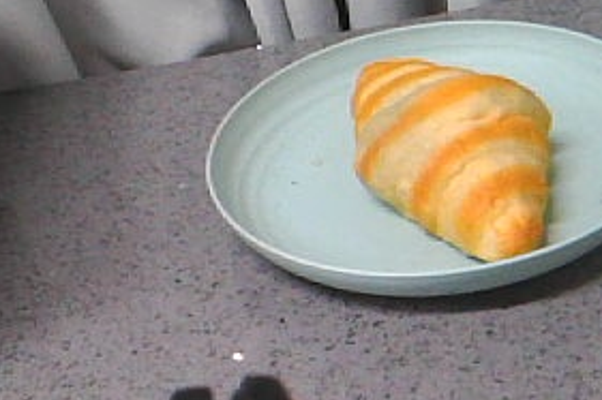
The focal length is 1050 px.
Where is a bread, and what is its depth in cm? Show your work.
Location: (453, 146)
Opposite edges: (358, 147), (549, 172)
Size in pixels = √((549 - 358)² + (172 - 147)²) = 193 px
Actual size ≈ 7.8 cm
Depth = focal length × actual size / size in pixels = 1050 × 7.8 / 193 = 42.4 cm
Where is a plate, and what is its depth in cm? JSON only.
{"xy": [288, 189], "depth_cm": 48.6}
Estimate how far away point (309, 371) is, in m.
0.391
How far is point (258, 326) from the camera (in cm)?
41.8
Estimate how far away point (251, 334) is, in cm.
41.5
